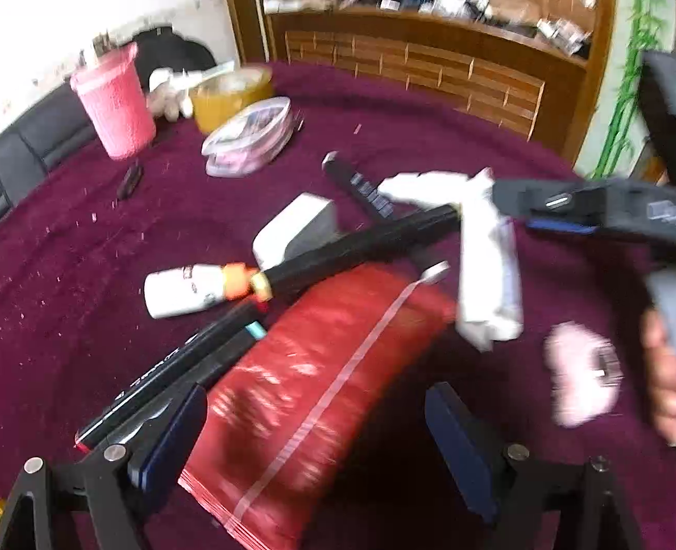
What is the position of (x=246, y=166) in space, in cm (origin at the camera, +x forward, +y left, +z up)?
(27.7, 8.3, 10.2)

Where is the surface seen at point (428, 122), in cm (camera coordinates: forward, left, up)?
(33.3, -10.7, 17.9)

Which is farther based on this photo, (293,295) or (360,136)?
(360,136)

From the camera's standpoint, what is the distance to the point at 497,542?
0.128 feet

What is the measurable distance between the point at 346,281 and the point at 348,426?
0.077 m

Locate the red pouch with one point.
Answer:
[318,391]

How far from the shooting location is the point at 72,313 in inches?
7.58

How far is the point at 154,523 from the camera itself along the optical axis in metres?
0.109

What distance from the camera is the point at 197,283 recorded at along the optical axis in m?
0.178

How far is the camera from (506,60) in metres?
0.617

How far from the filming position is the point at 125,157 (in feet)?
1.109

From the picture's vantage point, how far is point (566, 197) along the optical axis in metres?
0.104

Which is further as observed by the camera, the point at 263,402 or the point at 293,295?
the point at 293,295

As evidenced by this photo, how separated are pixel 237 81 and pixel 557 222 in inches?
16.15

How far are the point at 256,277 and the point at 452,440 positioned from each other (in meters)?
0.121

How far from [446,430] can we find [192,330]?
0.523ft

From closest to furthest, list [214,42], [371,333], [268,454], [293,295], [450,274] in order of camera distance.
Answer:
[268,454] → [371,333] → [293,295] → [450,274] → [214,42]

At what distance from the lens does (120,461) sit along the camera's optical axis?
56 millimetres
